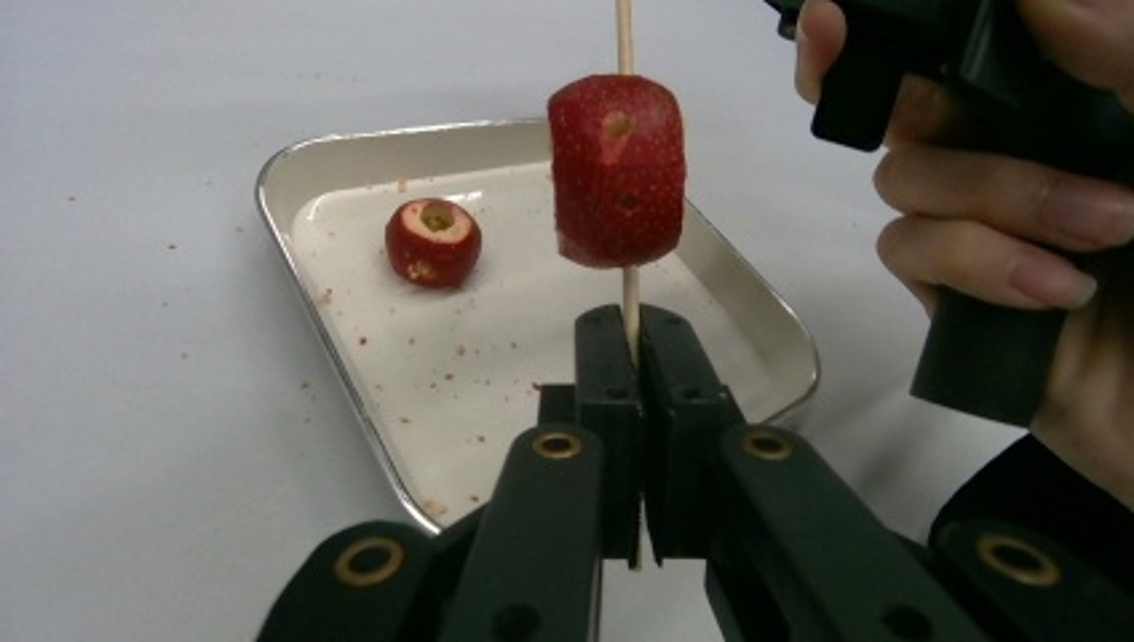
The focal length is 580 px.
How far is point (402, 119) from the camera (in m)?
0.24
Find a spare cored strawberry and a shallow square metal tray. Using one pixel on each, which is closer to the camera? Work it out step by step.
Spare cored strawberry: at (434, 242), depth ≈ 17.4 cm
Shallow square metal tray: at (747, 295), depth ≈ 21.8 cm
Compare the depths: 17.4 < 21.8
Answer: spare cored strawberry
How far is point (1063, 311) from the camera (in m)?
0.12
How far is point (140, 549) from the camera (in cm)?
12.0
